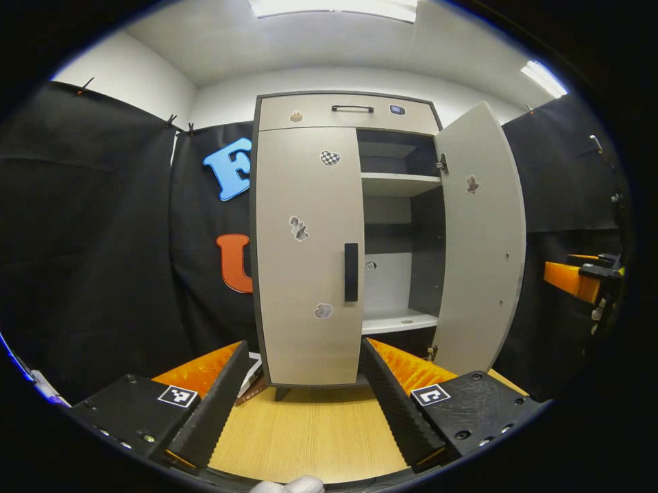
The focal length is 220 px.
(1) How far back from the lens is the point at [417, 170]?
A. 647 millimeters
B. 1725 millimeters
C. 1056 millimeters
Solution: A
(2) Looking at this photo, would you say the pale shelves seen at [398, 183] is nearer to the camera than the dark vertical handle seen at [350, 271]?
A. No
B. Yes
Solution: A
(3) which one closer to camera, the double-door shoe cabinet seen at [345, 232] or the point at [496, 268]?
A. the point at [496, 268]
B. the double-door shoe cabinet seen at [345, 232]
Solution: A
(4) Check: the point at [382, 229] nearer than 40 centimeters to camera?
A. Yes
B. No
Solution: B
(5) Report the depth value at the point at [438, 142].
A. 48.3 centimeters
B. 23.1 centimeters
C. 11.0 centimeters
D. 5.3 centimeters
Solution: A
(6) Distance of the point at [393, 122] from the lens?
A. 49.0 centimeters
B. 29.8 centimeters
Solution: A
